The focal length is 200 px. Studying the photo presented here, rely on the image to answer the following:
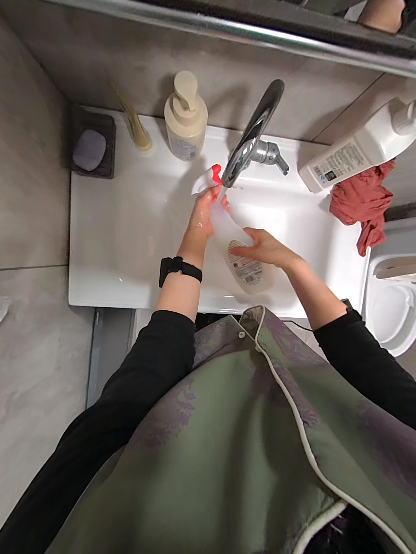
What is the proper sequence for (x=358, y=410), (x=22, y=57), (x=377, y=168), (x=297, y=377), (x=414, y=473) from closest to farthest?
(x=414, y=473) < (x=358, y=410) < (x=297, y=377) < (x=22, y=57) < (x=377, y=168)

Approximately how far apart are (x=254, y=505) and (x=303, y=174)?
1.988 ft

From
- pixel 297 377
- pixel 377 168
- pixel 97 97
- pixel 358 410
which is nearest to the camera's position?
pixel 358 410

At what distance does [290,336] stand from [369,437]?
16.3cm

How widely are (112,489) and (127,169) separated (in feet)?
1.815

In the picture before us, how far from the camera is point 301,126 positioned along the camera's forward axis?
18.61 inches

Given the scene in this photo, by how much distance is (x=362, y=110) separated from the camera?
0.402 m

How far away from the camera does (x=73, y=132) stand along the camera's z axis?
47.0 cm

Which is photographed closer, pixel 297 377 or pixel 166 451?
pixel 166 451

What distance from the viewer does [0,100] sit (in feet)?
0.991

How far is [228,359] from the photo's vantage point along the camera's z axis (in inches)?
10.25

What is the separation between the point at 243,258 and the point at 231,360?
0.875 feet

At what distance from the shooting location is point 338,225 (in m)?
0.567

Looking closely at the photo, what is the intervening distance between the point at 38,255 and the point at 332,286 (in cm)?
73.4

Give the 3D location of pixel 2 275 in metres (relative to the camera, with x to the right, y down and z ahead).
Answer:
(-0.333, -0.002, 0.327)

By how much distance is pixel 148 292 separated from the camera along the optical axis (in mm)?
525

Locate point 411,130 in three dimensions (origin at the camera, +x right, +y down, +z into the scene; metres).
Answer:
(0.308, -0.223, 0.306)

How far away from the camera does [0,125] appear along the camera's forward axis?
0.306m

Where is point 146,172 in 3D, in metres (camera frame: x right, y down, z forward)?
(-0.155, -0.265, 0.512)

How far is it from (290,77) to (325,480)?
53.5cm

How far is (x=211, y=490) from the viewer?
140 mm

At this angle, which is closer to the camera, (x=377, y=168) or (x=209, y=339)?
(x=209, y=339)

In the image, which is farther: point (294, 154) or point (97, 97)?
point (294, 154)
